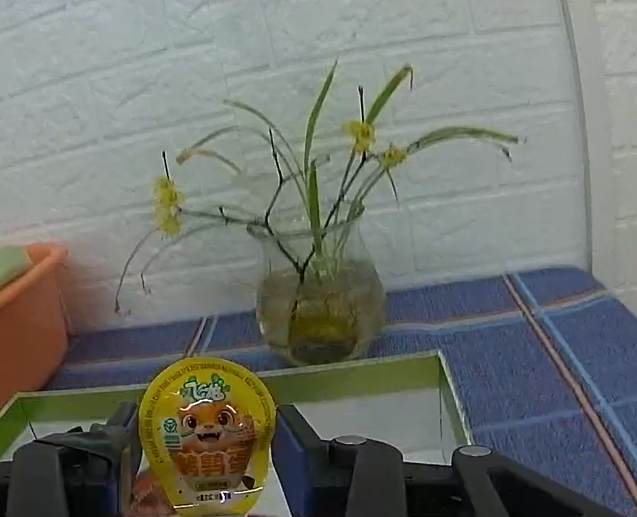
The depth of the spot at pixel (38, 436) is 14 inches.
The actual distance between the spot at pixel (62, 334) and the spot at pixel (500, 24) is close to 21 inches.
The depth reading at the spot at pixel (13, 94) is 21 inches.
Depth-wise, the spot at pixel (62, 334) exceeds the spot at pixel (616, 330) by 4 inches.
